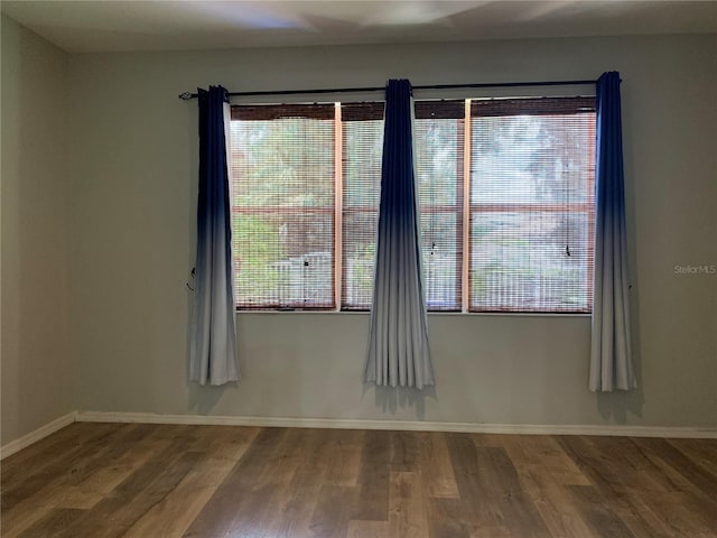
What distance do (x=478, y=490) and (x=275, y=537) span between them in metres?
1.13

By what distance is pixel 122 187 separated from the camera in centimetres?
344

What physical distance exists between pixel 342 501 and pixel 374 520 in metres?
0.24

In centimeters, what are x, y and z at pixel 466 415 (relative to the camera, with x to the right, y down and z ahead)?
(79, 107, 330)

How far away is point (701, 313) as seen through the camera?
10.4 ft

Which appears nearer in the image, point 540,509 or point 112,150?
point 540,509

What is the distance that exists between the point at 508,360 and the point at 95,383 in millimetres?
3145

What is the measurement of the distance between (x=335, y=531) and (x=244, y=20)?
3.04 meters

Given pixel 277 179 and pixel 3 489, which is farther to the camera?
pixel 277 179

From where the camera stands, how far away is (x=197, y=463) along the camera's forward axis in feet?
9.22

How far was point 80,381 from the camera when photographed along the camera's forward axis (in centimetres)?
352

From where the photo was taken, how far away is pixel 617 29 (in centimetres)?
308

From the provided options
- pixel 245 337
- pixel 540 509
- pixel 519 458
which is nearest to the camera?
pixel 540 509

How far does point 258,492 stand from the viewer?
2475mm

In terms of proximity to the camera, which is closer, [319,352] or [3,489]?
[3,489]

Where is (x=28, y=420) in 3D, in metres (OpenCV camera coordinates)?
(-2.26, 1.04, 3.10)

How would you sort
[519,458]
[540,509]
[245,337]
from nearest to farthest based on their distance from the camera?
[540,509] < [519,458] < [245,337]

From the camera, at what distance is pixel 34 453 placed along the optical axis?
2941 millimetres

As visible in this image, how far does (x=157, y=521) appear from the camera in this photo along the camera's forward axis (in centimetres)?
220

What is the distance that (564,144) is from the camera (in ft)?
10.5

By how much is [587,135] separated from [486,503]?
8.20 ft

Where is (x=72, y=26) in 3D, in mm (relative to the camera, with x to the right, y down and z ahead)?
(-1926, -1632, 3041)

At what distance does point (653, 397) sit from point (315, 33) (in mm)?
3484
